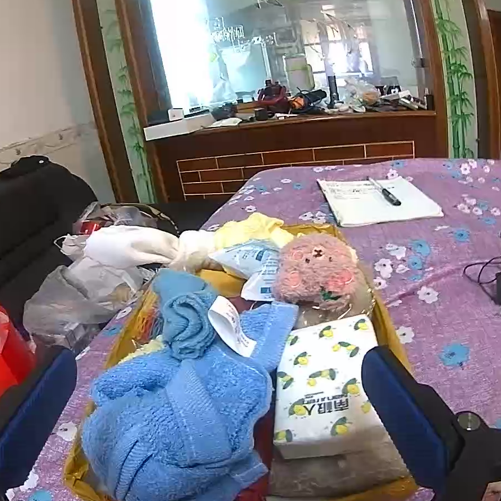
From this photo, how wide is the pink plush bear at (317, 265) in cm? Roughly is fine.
5 centimeters
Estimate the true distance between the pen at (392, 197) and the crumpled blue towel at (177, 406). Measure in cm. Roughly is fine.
49 centimeters
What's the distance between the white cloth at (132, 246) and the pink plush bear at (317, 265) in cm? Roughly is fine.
18 centimeters
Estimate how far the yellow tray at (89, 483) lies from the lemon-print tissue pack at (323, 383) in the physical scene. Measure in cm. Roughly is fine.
14 centimeters
